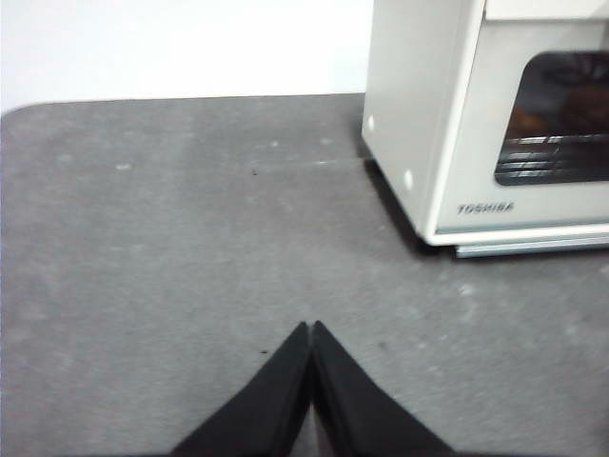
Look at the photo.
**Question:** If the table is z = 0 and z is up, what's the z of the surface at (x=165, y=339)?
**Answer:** 0.0 cm

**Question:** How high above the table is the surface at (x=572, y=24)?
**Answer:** 17.5 cm

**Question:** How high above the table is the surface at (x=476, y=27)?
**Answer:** 17.4 cm

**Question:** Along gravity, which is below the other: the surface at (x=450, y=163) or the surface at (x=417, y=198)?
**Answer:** the surface at (x=417, y=198)

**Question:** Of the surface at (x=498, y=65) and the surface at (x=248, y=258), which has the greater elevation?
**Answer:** the surface at (x=498, y=65)

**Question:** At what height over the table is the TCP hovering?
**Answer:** 11.8 cm

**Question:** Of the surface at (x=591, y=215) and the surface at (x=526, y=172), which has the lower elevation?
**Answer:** the surface at (x=591, y=215)

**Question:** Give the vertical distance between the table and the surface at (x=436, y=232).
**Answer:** 3.7 cm

